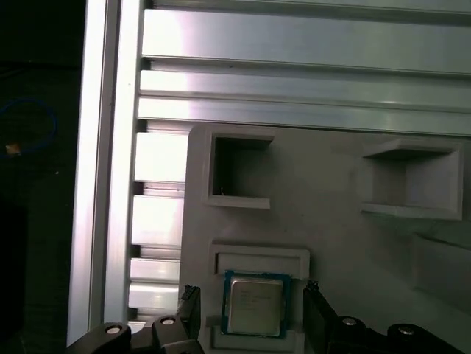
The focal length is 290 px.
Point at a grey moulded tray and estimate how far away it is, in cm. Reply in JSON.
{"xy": [411, 178], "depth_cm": 17.1}
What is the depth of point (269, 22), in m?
0.187
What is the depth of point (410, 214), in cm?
14.0
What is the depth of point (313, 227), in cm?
17.8
